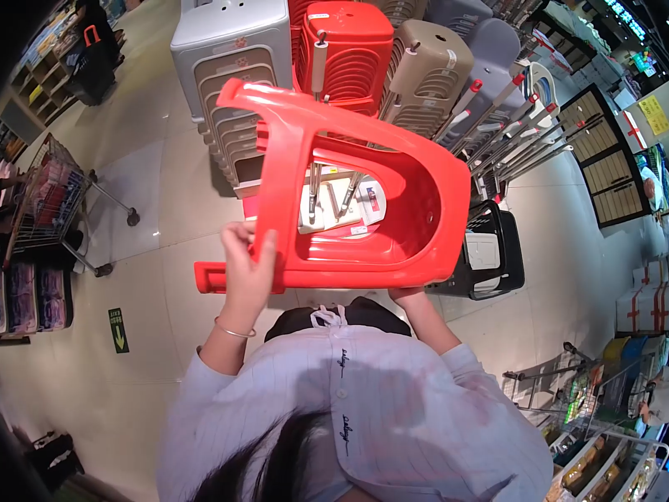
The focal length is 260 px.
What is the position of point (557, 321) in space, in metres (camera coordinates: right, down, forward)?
(1.907, 0.613, 1.556)

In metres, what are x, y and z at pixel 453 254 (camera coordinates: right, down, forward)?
(0.219, 0.007, 0.444)

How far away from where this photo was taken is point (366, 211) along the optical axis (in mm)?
1475

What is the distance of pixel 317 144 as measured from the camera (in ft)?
2.036

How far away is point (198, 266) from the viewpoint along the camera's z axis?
0.341m

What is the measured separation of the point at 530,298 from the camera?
1554 mm

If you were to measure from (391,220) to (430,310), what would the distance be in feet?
0.943

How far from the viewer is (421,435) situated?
0.175 meters

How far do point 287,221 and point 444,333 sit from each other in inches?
13.82

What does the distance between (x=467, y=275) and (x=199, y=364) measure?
2.782 ft

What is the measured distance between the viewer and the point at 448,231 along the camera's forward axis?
433mm

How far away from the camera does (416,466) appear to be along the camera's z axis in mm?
145

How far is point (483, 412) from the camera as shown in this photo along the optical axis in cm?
18.0

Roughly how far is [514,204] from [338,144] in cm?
176.6

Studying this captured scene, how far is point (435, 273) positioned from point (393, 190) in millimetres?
300

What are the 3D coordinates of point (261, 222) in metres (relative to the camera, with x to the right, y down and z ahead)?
(-0.096, -0.038, 0.332)

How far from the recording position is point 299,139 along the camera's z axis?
0.330 m
